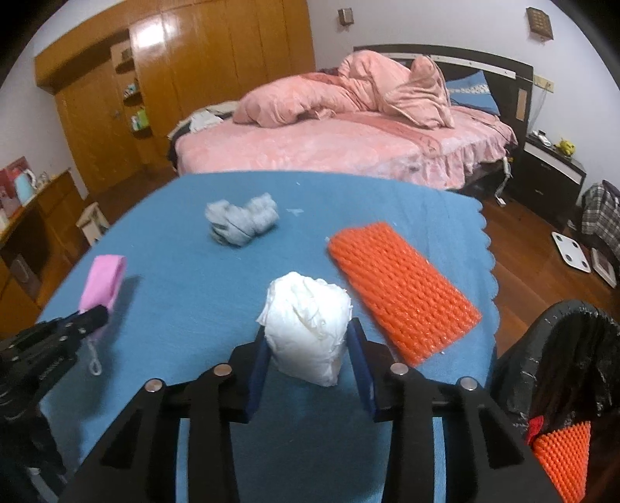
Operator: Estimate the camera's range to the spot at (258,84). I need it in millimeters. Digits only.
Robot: 2388
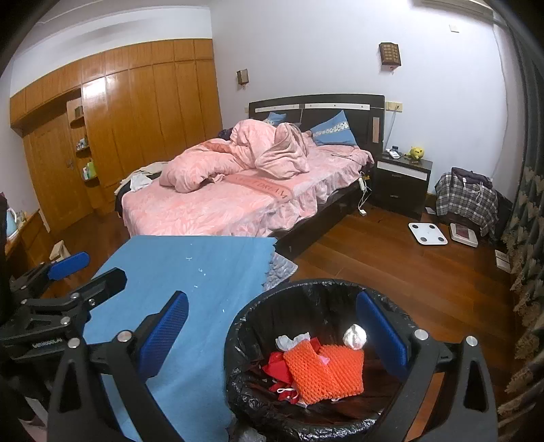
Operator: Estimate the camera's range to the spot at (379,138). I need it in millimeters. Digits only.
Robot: 1697
